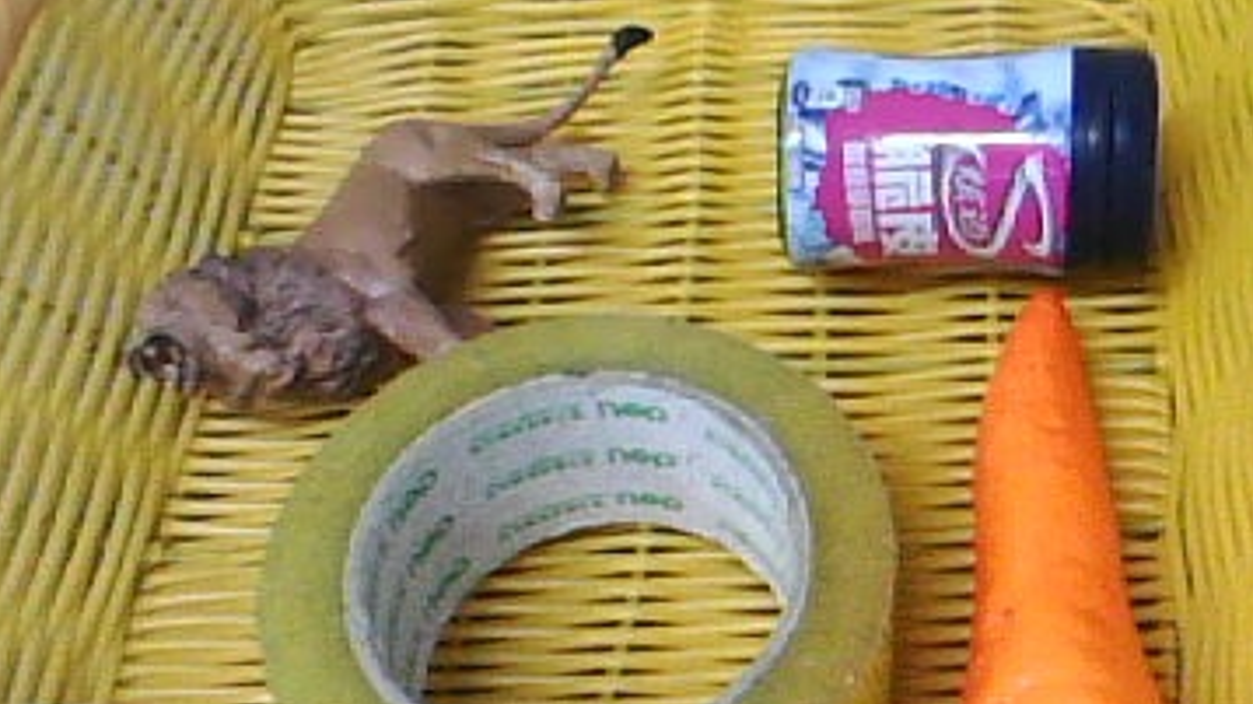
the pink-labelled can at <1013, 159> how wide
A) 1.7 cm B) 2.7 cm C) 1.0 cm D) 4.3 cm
D
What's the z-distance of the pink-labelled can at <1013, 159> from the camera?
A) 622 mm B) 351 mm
B
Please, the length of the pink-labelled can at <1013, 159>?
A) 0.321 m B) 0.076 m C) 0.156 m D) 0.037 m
B
